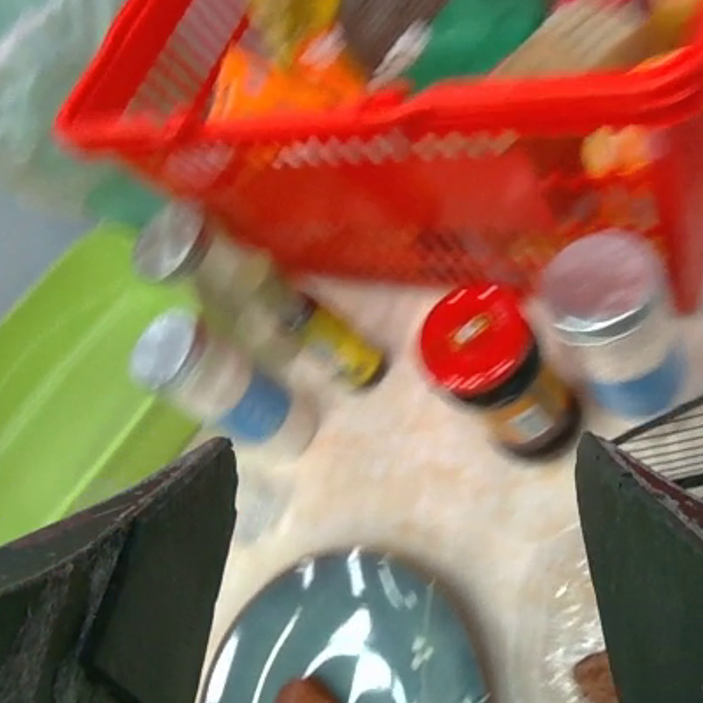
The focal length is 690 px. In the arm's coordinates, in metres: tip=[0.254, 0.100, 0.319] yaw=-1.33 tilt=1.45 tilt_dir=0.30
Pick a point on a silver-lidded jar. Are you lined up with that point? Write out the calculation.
Silver-lidded jar: pixel (603, 290)
Going straight down, the gripper lands at: (645, 655)
Gap right in the image ~ 0.028 m, after correcting for the viewing angle (in raw pixels, the point is left of the landing spot)
Gap up in the image ~ 0.140 m
Image right, in the arm's axes = (cos(yaw), sin(yaw)) = (cos(-1.33), sin(-1.33)) = (0.238, -0.971)
Image up, in the arm's axes = (-sin(yaw), cos(yaw)) = (0.971, 0.238)
Move = gap right * image right + gap up * image up = 0.028 * (0.238, -0.971) + 0.140 * (0.971, 0.238) = (0.143, 0.006) m
Target = tip + move = (0.254, 0.100) + (0.143, 0.006) = (0.397, 0.106) m
Distance to move = sqrt(0.143**2 + 0.006**2) = 0.143 m
Lined up (within 0.02 m)? 0.143 >= 0.02, so no
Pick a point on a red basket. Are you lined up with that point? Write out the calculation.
Red basket: pixel (454, 181)
Going straight down, the gripper lands at: (645, 655)
Gap right in the image ~ -0.038 m
Gap up in the image ~ 0.222 m
Image right, in the arm's axes = (cos(yaw), sin(yaw)) = (cos(-1.33), sin(-1.33)) = (0.238, -0.971)
Image up, in the arm's axes = (-sin(yaw), cos(yaw)) = (0.971, 0.238)
Move = gap right * image right + gap up * image up = -0.038 * (0.238, -0.971) + 0.222 * (0.971, 0.238) = (0.207, 0.090) m
Target = tip + move = (0.254, 0.100) + (0.207, 0.090) = (0.461, 0.190) m
Distance to move = sqrt(0.207**2 + 0.090**2) = 0.226 m
Lined up (within 0.02 m)? 0.226 >= 0.02, so no
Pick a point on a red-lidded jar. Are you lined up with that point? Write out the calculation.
Red-lidded jar: pixel (479, 344)
Going straight down, the gripper lands at: (645, 655)
Gap right in the image ~ -0.041 m
Gap up in the image ~ 0.138 m
Image right, in the arm's axes = (cos(yaw), sin(yaw)) = (cos(-1.33), sin(-1.33)) = (0.238, -0.971)
Image up, in the arm's axes = (-sin(yaw), cos(yaw)) = (0.971, 0.238)
Move = gap right * image right + gap up * image up = -0.041 * (0.238, -0.971) + 0.138 * (0.971, 0.238) = (0.124, 0.073) m
Target = tip + move = (0.254, 0.100) + (0.124, 0.073) = (0.378, 0.173) m
Distance to move = sqrt(0.124**2 + 0.073**2) = 0.144 m
Lined up (within 0.02 m)? 0.144 >= 0.02, so no
